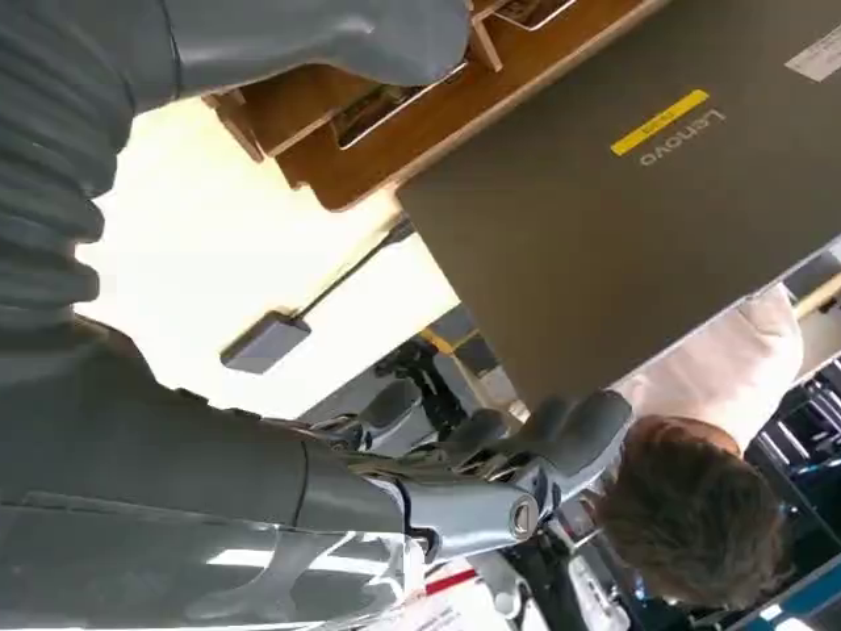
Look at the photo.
Q: Give me the range from the camera to the tray. Write numbers in words.
A: twenty-one centimetres
Q: Give me the range from the camera to the sensor. Write numbers in words.
A: fifty-one centimetres
Q: If you measured the sensor with a tape, what would you get along its longest side? Write numbers in words.
A: seven centimetres
